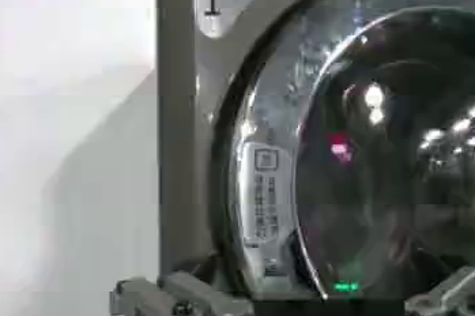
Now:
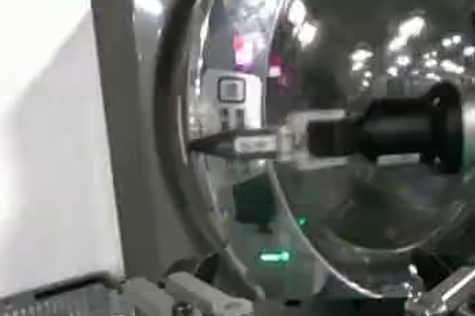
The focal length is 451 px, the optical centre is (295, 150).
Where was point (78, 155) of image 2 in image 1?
[113, 220]
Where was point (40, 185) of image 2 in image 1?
[73, 248]
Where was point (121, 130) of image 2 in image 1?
[172, 188]
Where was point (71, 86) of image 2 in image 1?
[115, 152]
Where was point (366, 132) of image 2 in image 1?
moved
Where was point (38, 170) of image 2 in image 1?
[73, 232]
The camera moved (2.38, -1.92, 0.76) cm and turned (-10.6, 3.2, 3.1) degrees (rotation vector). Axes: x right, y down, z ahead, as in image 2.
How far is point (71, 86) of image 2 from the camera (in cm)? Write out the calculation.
In image 1: (115, 152)
Lens distortion: small
Without the rotation = (115, 152) rotated by (10.6, -3.2, -3.1) degrees = (80, 78)
Parallax in x = 80 − 71 = 9 px, too small to triangulate
Depth ≈ 115.6 cm
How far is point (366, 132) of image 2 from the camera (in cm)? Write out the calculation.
In image 1: it moved, so can't triangulate
Depth ≈ 30.9 cm
